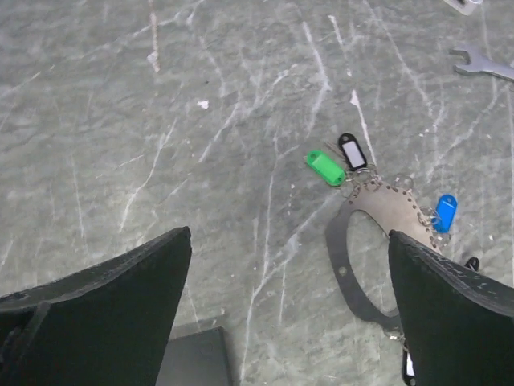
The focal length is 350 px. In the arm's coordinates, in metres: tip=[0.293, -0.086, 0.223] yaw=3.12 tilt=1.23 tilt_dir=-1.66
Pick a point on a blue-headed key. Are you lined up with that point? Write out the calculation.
Blue-headed key: pixel (445, 211)
Going straight down, the gripper lands at: (260, 280)
Gap right in the picture ≈ 0.205 m
Gap up in the picture ≈ 0.080 m
Picture right, in the arm's axes = (cos(yaw), sin(yaw)) = (cos(3.12), sin(3.12)) = (-1.000, 0.022)
Picture up, in the arm's axes = (-sin(yaw), cos(yaw)) = (-0.022, -1.000)
Move = gap right · picture right + gap up · picture up = 0.205 · (-1.000, 0.022) + 0.080 · (-0.022, -1.000) = (-0.207, -0.075) m
Target = tip + move = (0.293, -0.086) + (-0.207, -0.075) = (0.086, -0.161) m
Length of the move = √((-0.207)² + (-0.075)²) = 0.220 m
Lined up (within 0.02 m)? 0.220 ≥ 0.02, so no
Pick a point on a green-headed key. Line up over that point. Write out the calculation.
Green-headed key: pixel (325, 167)
Going straight down, the gripper lands at: (260, 280)
Gap right in the picture ≈ 0.065 m
Gap up in the picture ≈ 0.122 m
Picture right, in the arm's axes = (cos(yaw), sin(yaw)) = (cos(3.12), sin(3.12)) = (-1.000, 0.022)
Picture up, in the arm's axes = (-sin(yaw), cos(yaw)) = (-0.022, -1.000)
Move = gap right · picture right + gap up · picture up = 0.065 · (-1.000, 0.022) + 0.122 · (-0.022, -1.000) = (-0.068, -0.121) m
Target = tip + move = (0.293, -0.086) + (-0.068, -0.121) = (0.225, -0.207) m
Length of the move = √((-0.068)² + (-0.121)²) = 0.139 m
Already lined up (within 0.02 m)? 0.139 ≥ 0.02, so no
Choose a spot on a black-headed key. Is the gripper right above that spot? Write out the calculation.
Black-headed key: pixel (353, 151)
Going straight down, the gripper lands at: (260, 280)
Gap right in the picture ≈ 0.099 m
Gap up in the picture ≈ 0.146 m
Picture right, in the arm's axes = (cos(yaw), sin(yaw)) = (cos(3.12), sin(3.12)) = (-1.000, 0.022)
Picture up, in the arm's axes = (-sin(yaw), cos(yaw)) = (-0.022, -1.000)
Move = gap right · picture right + gap up · picture up = 0.099 · (-1.000, 0.022) + 0.146 · (-0.022, -1.000) = (-0.102, -0.144) m
Target = tip + move = (0.293, -0.086) + (-0.102, -0.144) = (0.191, -0.230) m
Length of the move = √((-0.102)² + (-0.144)²) = 0.176 m
Lined up (within 0.02 m)? 0.176 ≥ 0.02, so no
